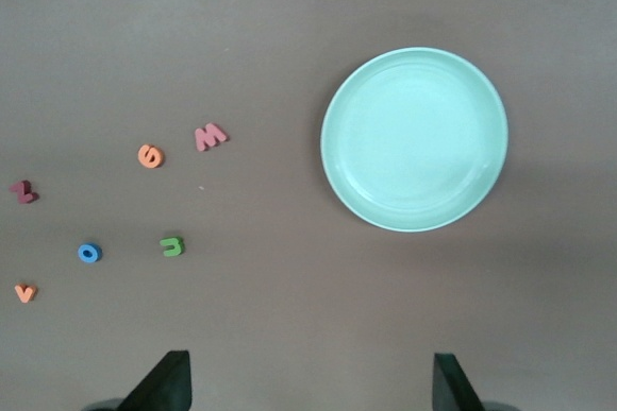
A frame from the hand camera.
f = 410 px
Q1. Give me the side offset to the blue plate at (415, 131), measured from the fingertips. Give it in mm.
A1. Right: 94 mm

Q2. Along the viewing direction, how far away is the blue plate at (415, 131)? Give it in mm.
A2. 458 mm

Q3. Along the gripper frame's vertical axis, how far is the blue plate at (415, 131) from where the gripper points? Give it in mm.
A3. Up: 116 mm

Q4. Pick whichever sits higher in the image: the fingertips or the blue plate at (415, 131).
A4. The blue plate at (415, 131)

